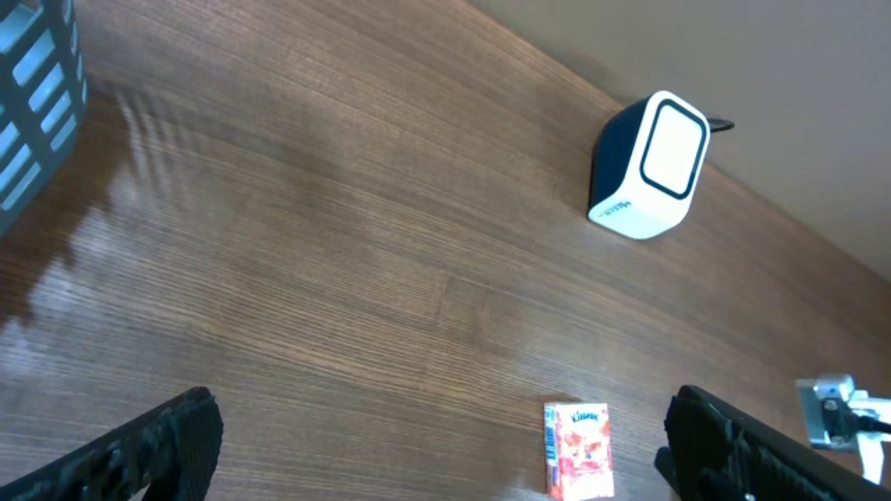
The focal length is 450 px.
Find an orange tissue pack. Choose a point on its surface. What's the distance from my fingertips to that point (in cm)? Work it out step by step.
Where the fingertips would meet: at (441, 412), depth ~ 9.5 cm
Orange tissue pack: at (577, 422), depth ~ 38.1 cm
Ahead = object depth - fingertip depth = 38.1 - 9.5 = 28.6 cm
Right of the fingertips ~ 11.1 cm
Down from the fingertips ~ 11.0 cm
Total distance = sqrt(ahead**2 + right**2 + down**2) = sqrt(28.6**2 + 11.1**2 + 11.0**2) = 32.6 cm
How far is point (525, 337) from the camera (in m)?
0.40
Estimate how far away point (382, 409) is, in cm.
32.4
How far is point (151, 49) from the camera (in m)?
0.31
